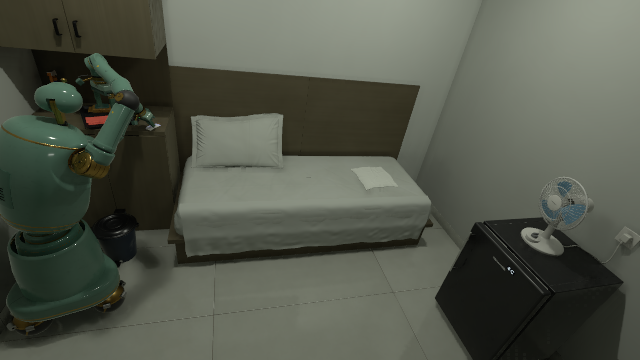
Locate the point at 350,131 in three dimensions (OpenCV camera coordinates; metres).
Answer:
(0.270, -0.429, 2.801)

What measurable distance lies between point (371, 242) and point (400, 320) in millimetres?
641

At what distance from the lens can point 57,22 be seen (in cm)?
158.0

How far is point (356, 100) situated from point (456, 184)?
1.13 meters

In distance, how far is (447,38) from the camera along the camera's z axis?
2550mm

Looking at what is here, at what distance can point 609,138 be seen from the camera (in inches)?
64.81

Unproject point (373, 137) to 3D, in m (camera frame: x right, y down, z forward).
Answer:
(0.489, -0.389, 2.895)

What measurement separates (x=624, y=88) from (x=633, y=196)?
21.21 inches

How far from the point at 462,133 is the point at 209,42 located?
6.872 ft

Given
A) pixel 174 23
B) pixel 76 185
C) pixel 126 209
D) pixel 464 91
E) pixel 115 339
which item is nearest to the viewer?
pixel 76 185

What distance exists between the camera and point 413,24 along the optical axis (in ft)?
7.95

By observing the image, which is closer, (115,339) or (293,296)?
(115,339)

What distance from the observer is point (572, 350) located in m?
1.84

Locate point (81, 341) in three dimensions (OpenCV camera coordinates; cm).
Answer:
(-125.5, 85.0, 166.7)

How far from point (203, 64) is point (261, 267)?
1.49 meters

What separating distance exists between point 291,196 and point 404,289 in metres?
1.05

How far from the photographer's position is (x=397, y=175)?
8.872 feet

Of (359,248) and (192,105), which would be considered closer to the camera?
(192,105)

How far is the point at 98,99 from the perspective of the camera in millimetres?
1588

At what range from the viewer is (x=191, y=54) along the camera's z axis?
217.0 cm

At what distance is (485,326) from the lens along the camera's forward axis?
1752mm

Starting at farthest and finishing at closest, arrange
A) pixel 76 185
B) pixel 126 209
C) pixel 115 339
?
pixel 126 209
pixel 115 339
pixel 76 185

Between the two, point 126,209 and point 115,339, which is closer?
point 115,339
